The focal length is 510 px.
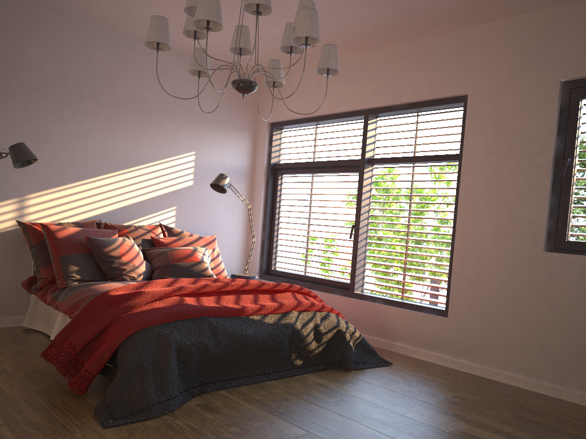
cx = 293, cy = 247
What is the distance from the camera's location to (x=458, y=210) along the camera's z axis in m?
4.35

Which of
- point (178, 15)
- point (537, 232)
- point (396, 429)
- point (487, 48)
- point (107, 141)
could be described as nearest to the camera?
point (396, 429)

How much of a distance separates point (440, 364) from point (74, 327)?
2.97m

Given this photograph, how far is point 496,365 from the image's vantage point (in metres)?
4.07

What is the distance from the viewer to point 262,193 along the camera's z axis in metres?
6.27

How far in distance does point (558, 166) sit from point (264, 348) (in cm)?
258

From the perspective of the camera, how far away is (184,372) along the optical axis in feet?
10.3

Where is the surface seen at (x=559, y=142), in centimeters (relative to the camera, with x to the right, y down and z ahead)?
(201, -79, 382)

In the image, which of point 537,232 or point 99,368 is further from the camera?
point 537,232

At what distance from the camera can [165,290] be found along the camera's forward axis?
134 inches

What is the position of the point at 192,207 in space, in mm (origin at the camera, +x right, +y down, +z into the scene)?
(-1152, -455, 5814)

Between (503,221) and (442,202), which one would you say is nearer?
(503,221)

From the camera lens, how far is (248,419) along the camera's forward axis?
2872mm

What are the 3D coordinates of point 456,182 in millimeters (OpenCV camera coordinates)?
(1470, -583, 4558)

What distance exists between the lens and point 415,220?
191 inches

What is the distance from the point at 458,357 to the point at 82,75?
4329 mm

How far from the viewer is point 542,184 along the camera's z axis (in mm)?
3849

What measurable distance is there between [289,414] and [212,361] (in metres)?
0.64

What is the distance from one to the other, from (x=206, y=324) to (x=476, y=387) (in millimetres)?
2085

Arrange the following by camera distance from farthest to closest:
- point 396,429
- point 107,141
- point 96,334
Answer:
1. point 107,141
2. point 96,334
3. point 396,429

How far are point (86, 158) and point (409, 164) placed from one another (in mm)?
3153

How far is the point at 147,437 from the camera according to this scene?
2545 millimetres
